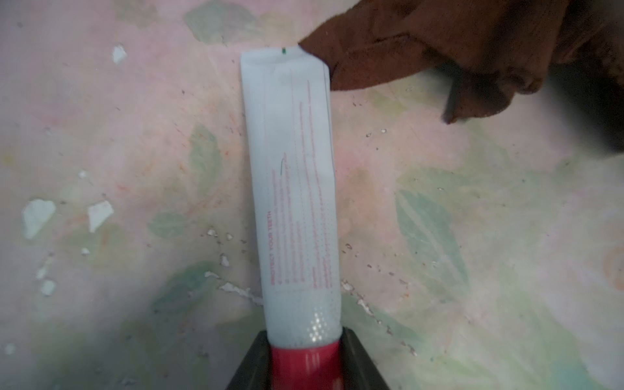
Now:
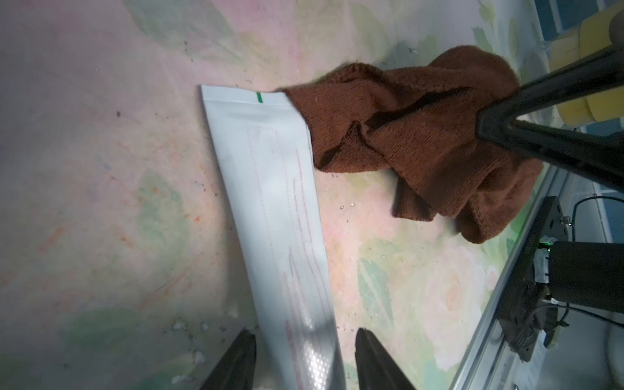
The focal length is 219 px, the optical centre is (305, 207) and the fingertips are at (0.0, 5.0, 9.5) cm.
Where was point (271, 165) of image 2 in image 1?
[280, 93]
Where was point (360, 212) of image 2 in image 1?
[396, 137]
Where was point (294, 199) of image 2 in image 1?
[299, 119]
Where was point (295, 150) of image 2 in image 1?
[306, 81]
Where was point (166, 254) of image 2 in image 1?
[205, 179]
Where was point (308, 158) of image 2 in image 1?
[322, 87]
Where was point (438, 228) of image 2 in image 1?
[561, 151]
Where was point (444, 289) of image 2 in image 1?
[593, 248]
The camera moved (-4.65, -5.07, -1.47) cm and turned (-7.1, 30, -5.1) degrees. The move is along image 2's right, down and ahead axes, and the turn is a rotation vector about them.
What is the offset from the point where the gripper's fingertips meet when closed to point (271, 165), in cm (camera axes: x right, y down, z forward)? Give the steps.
Match in image 1: (280, 93)
Lens distortion: small
Without the rotation = (280, 93) rotated by (7.1, -30, 5.1) degrees = (150, 14)
Parallax in y = 14 - 165 = -151 px
Pixels from centre = 14 - 207 = -193 px
Depth = (focal length · move down - pixels from centre · move ahead) / parallax = (219 · (-5.07) - (-193) · (-1.47)) / (-151) = (-1110.33 - 283.71) / (-151) = -1394.04 / (-151) = 9.2 cm
Right of the camera ≈ -1.4 cm
Down from the camera ≈ -1.6 cm
From the fingertips = (right, down, depth) - fingertips = (-1.4, -1.6, 9.2) - (0.0, 5.0, 9.5) = (-1.4, -6.6, -0.3) cm
Would the fingertips close on that exact spot? no
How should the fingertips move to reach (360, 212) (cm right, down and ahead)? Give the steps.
Match in image 1: (396, 137)
Lens distortion: small
Without the rotation = (396, 137) rotated by (7.1, -30, 5.1) degrees = (285, 115)
Parallax in y = 115 - 212 = -97 px
Pixels from centre = 115 - 207 = -92 px
Depth = (focal length · move down - pixels from centre · move ahead) / parallax = (219 · (-5.07) - (-92) · (-1.47)) / (-97) = (-1110.33 - 135.24) / (-97) = -1245.57 / (-97) = 12.8 cm
Right of the camera = (x - centre x) · depth / focal length = (360 - 305) · 12.8 / 219 = 3.2 cm
Down from the camera = (y - centre y) · depth / focal length = (212 - 207) · 12.8 / 219 = 0.3 cm
From the fingertips = (right, down, depth) - fingertips = (3.2, 0.3, 12.8) - (0.0, 5.0, 9.5) = (3.2, -4.7, 3.3) cm
Would the fingertips close on that exact spot? no
